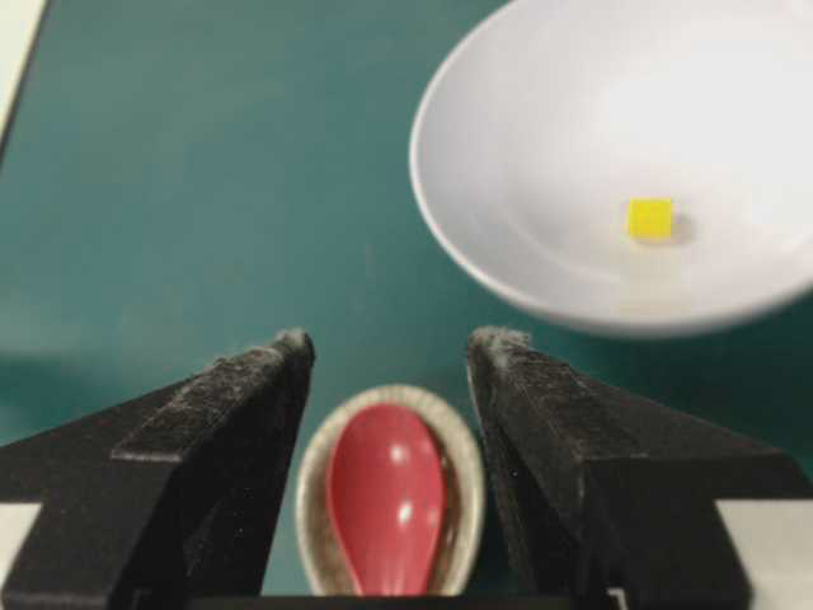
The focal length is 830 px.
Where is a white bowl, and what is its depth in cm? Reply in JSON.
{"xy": [572, 108], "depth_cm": 32.9}
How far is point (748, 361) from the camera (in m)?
0.282
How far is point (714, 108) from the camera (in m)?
0.318
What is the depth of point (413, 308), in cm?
33.0
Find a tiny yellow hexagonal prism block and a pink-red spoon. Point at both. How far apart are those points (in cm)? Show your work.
Tiny yellow hexagonal prism block: at (651, 215), depth ≈ 29.4 cm
Pink-red spoon: at (385, 475), depth ≈ 26.8 cm
Offset across the image ≈ 12.9 cm
Depth offset = 29.4 - 26.8 = 2.6 cm
Straight-line distance = sqrt(offset across the image^2 + depth offset^2) = sqrt(12.9^2 + 2.6^2) = 13.2 cm
